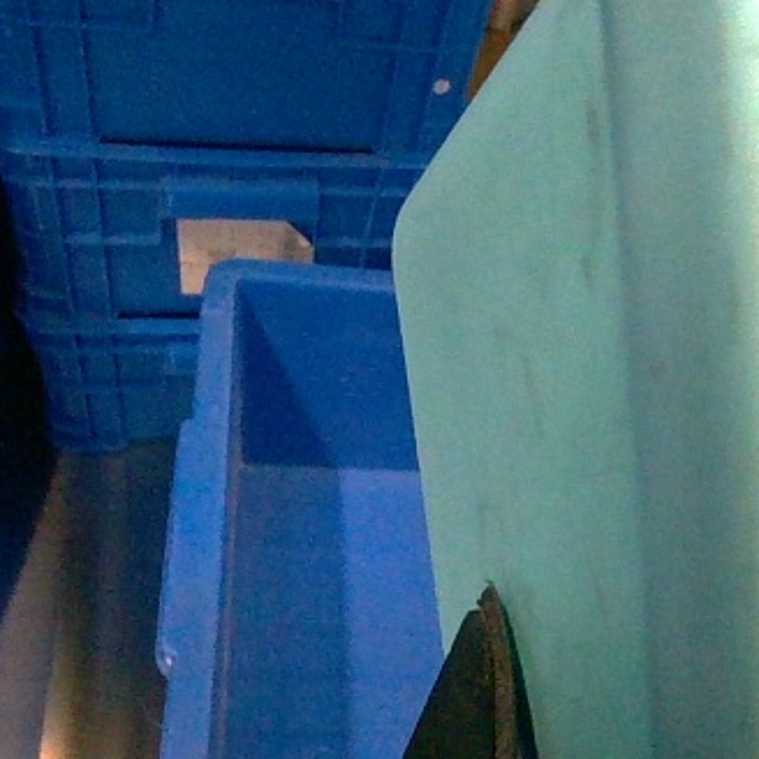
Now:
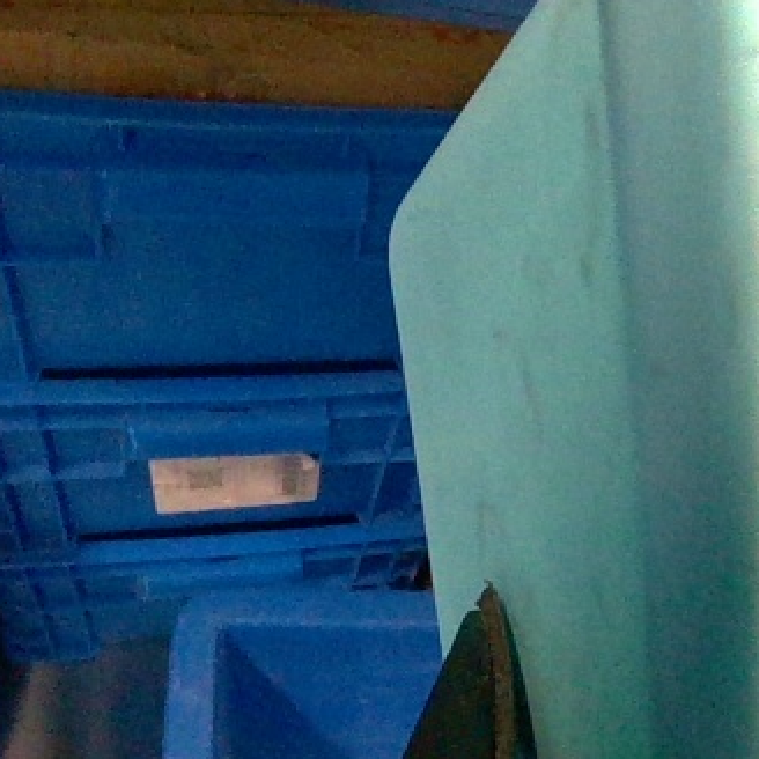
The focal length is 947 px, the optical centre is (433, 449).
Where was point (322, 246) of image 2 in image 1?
[317, 28]
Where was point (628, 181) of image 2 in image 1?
on the gripper
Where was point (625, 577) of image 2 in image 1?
on the gripper
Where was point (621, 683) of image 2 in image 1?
on the gripper
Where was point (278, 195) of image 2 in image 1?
out of view
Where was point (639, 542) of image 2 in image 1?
on the gripper
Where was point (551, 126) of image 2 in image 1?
on the gripper
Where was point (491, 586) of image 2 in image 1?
on the gripper
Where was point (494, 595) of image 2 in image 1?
on the gripper
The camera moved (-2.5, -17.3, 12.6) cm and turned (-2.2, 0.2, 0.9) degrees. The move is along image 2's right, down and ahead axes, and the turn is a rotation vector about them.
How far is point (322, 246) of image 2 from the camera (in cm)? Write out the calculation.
In image 1: (317, 28)
Lens distortion: small
Without the rotation = (317, 28) rotated by (2.2, -0.2, -0.9) degrees = (305, -15)
Disparity in y = -15 − 246 = -261 px
Pixels from centre = -15 − 449 = -464 px
Depth = (focal length × move down − pixels from centre × move ahead) / disparity = (947 × (-17.3) − (-464) × 12.6) / (-261) = (-16383.1 − (-5846.4)) / (-261) = -10536.7 / (-261) = 40.4 cm
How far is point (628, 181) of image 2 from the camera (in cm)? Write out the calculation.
In image 1: it moves with the camera, so can't triangulate
Estimated depth ≈ 6.3 cm
